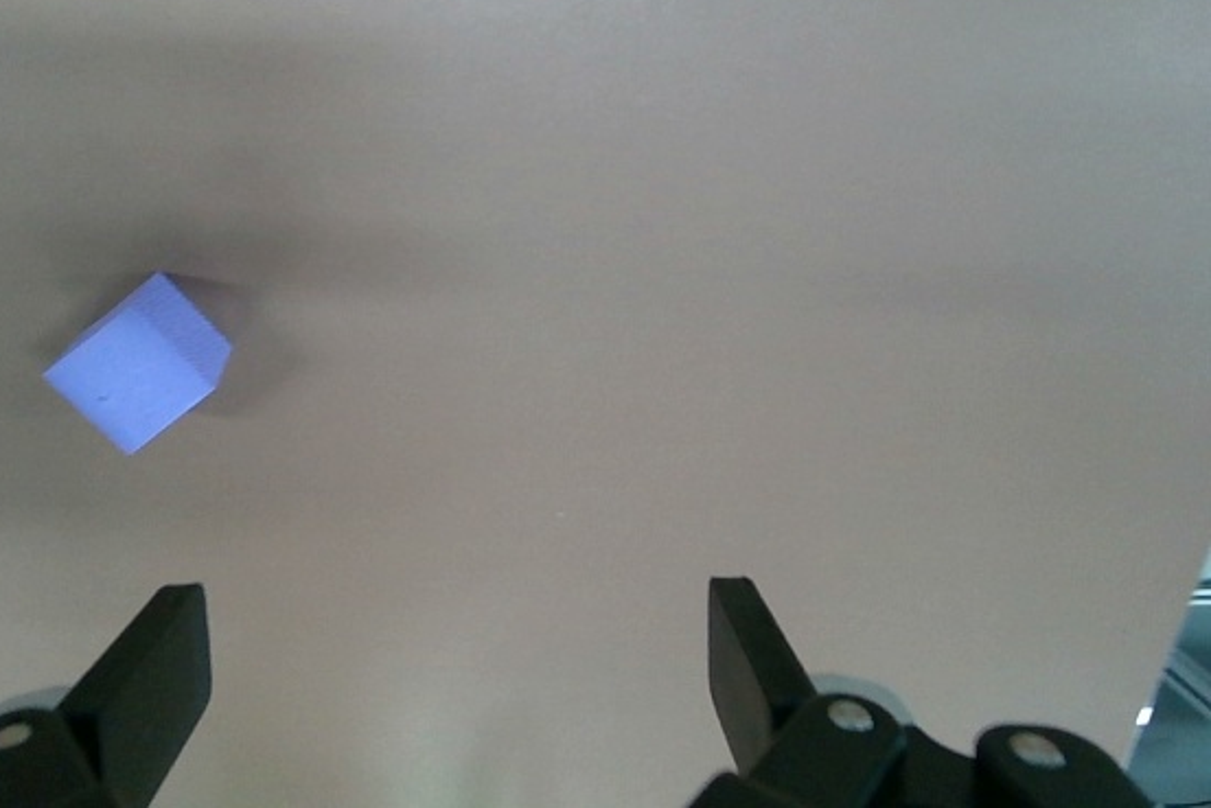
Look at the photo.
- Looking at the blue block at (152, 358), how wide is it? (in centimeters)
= 7.9
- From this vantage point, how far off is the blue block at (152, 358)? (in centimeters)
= 42.9
